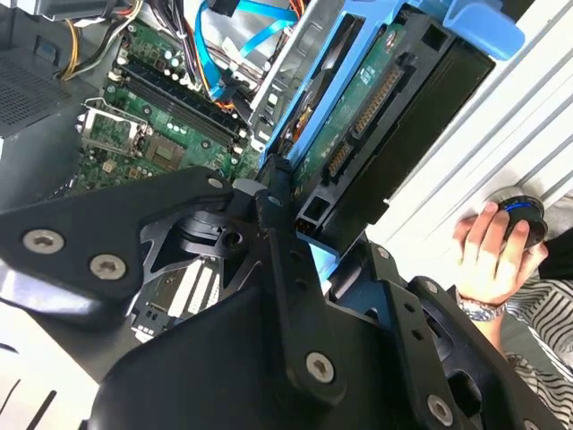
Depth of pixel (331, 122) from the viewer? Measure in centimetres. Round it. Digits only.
13
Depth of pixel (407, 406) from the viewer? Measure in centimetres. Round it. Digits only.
7
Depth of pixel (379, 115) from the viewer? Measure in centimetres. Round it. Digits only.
10
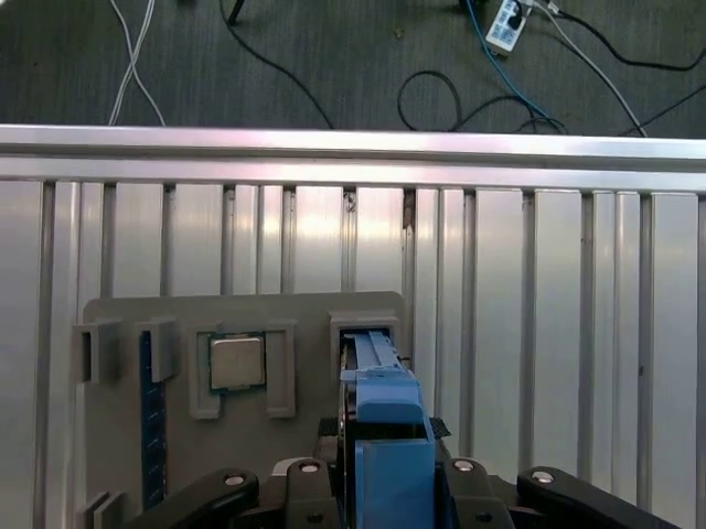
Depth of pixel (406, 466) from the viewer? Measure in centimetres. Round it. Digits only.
12
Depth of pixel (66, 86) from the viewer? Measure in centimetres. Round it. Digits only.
114
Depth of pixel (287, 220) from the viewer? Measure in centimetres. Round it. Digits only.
29
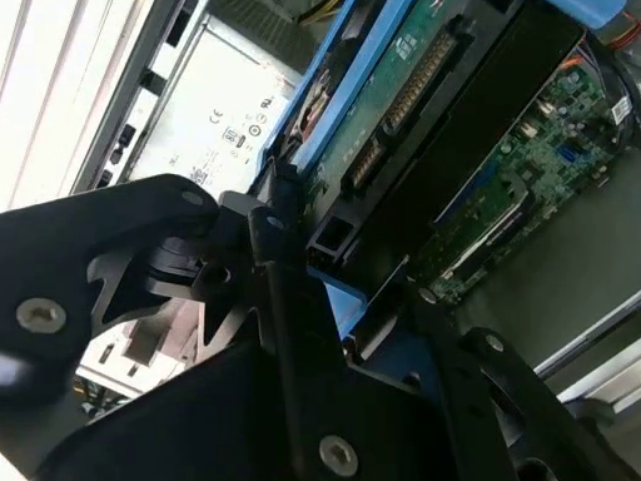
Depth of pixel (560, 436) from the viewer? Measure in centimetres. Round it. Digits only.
10
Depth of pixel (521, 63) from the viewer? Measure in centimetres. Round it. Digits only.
10
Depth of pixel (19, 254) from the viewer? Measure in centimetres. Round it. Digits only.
7
